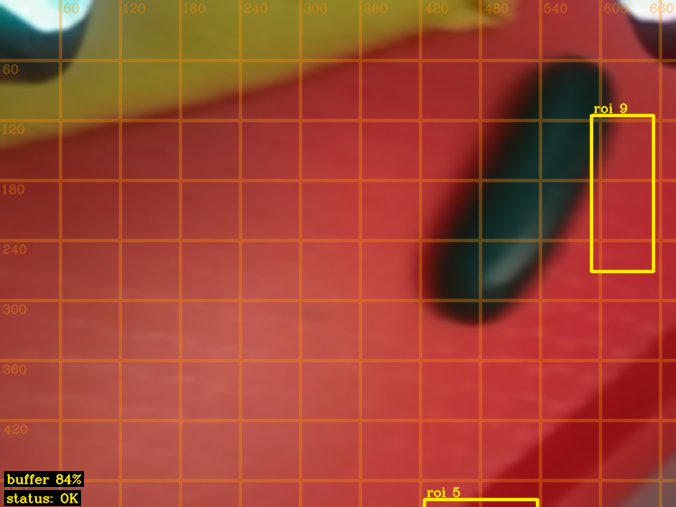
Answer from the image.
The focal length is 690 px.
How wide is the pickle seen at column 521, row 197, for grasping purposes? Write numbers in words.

Twenty-seven millimetres.

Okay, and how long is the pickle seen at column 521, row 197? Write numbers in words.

Eighty millimetres.

